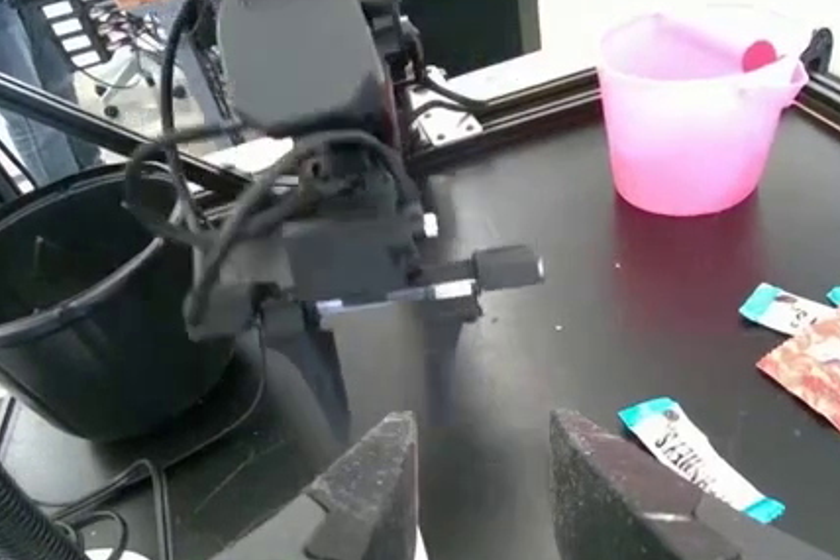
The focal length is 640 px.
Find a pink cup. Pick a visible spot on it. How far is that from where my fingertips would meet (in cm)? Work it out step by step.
Where the fingertips would meet: at (484, 444), depth ~ 10.9 cm
Pink cup: at (691, 111), depth ~ 42.7 cm
Forward = object depth - fingertip depth = 42.7 - 10.9 = 31.8 cm
Right of the fingertips ~ 17.1 cm
Down from the fingertips ~ -17.0 cm
Total distance = sqrt(forward**2 + right**2 + down**2) = sqrt(31.8**2 + 17.1**2 + (-17.0)**2) = 39.9 cm
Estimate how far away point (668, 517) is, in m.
0.068
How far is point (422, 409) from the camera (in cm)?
41.5
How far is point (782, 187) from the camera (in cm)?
50.0
